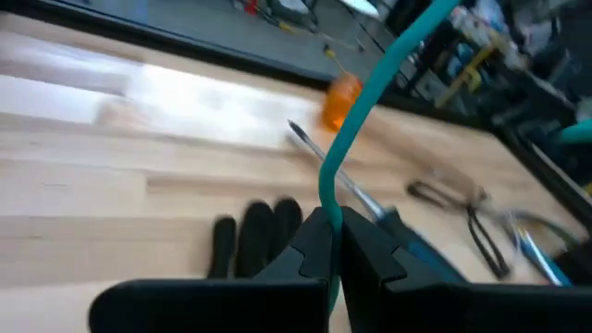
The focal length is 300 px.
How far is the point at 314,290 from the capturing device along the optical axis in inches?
1.34

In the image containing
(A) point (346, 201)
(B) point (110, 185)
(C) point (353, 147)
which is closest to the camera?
(B) point (110, 185)

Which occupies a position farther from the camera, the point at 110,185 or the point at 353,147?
the point at 353,147

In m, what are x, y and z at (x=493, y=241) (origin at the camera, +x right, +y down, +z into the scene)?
(0.242, 0.090, 0.369)

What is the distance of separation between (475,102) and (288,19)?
2.20 meters

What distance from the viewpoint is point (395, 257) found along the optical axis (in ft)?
0.22

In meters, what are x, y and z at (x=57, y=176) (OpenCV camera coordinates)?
(-0.159, 0.004, 0.196)

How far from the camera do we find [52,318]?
148 mm

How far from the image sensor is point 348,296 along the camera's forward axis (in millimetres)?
83

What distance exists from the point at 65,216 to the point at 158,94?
0.15 metres

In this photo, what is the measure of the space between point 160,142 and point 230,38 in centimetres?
220.3

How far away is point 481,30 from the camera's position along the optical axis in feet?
6.44

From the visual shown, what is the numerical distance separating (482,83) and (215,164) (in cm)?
345.5

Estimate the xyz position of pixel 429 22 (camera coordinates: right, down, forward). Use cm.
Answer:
(3.7, -4.1, 8.3)

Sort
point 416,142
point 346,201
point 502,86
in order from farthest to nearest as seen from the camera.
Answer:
point 502,86 → point 416,142 → point 346,201

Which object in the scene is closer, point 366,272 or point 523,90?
point 366,272

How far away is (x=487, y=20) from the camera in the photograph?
2.02 m

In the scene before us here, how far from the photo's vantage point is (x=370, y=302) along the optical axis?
0.211 ft

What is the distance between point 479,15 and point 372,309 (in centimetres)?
264.9

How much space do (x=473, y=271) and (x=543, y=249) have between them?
0.599 feet

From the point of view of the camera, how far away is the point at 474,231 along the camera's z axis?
38.2 centimetres

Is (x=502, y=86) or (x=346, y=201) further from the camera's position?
(x=502, y=86)

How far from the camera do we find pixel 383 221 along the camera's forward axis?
0.896 feet
